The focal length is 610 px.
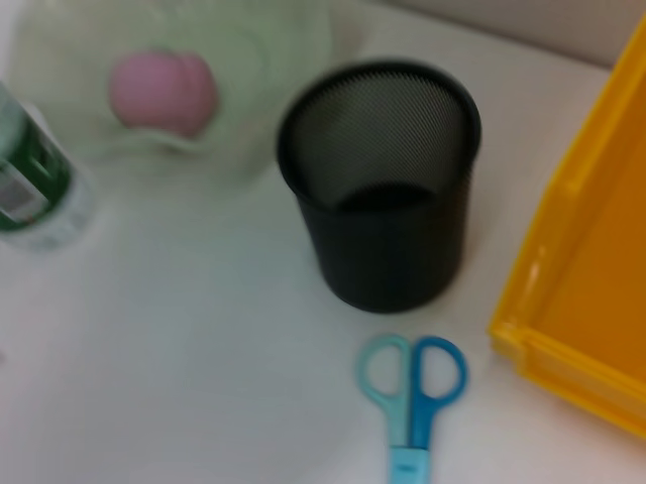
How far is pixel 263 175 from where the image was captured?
374 mm

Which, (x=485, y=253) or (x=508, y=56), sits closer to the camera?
(x=485, y=253)

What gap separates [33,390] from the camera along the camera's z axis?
0.32m

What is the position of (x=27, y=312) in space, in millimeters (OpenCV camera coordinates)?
(-169, 38, 345)

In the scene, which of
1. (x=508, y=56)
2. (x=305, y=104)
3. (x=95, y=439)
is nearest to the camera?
(x=305, y=104)

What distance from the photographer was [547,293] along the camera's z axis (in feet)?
0.92

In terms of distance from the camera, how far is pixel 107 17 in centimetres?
42.7

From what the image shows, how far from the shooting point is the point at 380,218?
231mm

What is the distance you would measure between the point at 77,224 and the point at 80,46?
0.13 meters

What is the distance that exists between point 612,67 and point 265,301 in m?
0.25

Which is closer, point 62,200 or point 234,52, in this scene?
point 62,200

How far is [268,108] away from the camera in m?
0.40

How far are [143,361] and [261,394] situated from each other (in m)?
0.07

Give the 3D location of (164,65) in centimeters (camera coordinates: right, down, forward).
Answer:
(-9.7, -10.5, 36.1)

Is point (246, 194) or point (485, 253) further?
point (246, 194)

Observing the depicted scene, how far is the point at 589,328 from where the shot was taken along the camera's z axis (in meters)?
0.30

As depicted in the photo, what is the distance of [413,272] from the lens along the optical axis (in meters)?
0.28

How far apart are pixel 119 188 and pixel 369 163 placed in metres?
0.16

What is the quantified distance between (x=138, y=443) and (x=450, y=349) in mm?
158

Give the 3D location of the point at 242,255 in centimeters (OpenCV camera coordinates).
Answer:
(-4.9, 0.7, 34.6)

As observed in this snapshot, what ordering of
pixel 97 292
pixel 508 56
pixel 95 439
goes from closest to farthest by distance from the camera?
pixel 95 439 → pixel 97 292 → pixel 508 56

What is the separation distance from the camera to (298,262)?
1.111 ft

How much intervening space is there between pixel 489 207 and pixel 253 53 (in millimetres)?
197
